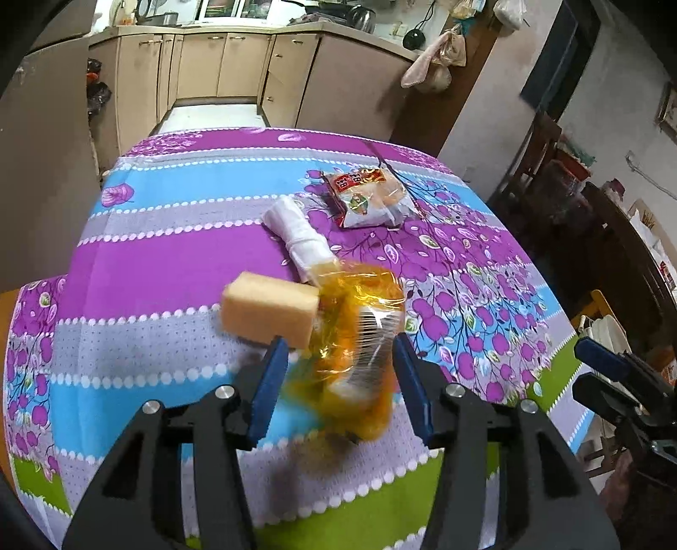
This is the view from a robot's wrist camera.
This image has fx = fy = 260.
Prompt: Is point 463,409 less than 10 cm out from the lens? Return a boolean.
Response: True

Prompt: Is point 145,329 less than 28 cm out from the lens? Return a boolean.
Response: True

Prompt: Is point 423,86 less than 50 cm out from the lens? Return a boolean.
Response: False

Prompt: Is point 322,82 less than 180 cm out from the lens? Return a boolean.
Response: True

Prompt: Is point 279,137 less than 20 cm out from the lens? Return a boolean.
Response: False

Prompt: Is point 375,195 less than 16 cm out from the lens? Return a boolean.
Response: False

